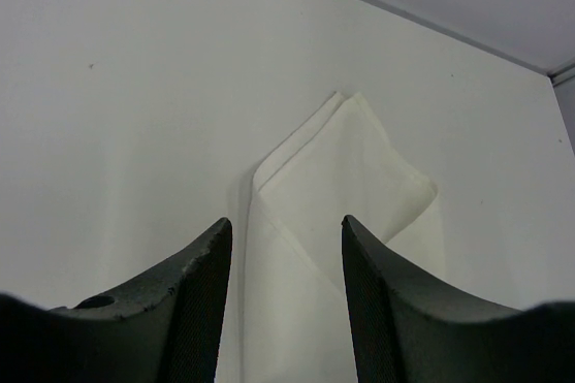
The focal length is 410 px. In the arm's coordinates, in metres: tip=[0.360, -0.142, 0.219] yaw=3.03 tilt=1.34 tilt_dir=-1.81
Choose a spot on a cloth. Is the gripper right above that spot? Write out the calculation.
Cloth: pixel (338, 168)
Going straight down, the gripper lands at: (162, 294)
Gap right in the image ≈ 0.170 m
Gap up in the image ≈ 0.143 m
Image right, in the arm's axes = (cos(yaw), sin(yaw)) = (cos(3.03), sin(3.03)) = (-0.994, 0.111)
Image up, in the arm's axes = (-sin(yaw), cos(yaw)) = (-0.111, -0.994)
Move = gap right * image right + gap up * image up = 0.170 * (-0.994, 0.111) + 0.143 * (-0.111, -0.994) = (-0.185, -0.123) m
New position = tip + move = (0.360, -0.142) + (-0.185, -0.123) = (0.175, -0.265) m
Distance to move = sqrt((-0.185)^2 + (-0.123)^2) = 0.222 m
Lined up (within 0.02 m)? 0.222 >= 0.02, so no
